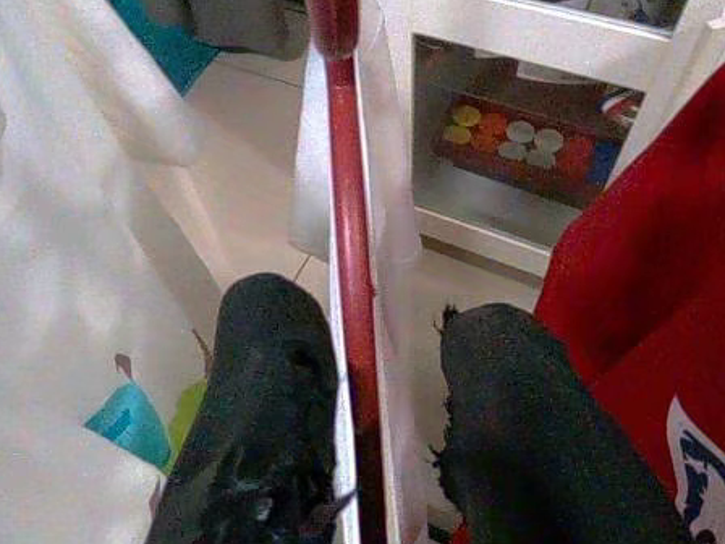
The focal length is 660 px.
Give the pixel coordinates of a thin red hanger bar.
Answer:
[340, 156]

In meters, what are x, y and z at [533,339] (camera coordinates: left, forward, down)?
(-0.022, 0.085, 0.009)

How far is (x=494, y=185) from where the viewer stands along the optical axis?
3.359ft

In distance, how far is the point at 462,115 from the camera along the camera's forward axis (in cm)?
101.5

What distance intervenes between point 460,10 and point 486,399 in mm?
630

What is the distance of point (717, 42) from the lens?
1.692 ft

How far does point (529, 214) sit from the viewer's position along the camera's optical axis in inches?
38.90

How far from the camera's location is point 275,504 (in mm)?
62

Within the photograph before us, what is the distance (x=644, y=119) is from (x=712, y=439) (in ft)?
1.447

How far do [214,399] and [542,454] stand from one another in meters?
0.036

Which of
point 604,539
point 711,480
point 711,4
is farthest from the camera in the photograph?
point 711,4

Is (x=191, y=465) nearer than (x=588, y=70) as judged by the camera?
Yes

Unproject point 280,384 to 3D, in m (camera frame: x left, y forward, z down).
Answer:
(0.009, 0.072, 0.012)

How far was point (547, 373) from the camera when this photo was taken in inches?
3.09

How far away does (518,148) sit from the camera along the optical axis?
3.264 ft

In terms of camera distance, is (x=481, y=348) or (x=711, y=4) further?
(x=711, y=4)

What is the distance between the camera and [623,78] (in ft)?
2.028

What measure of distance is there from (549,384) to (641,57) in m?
0.603
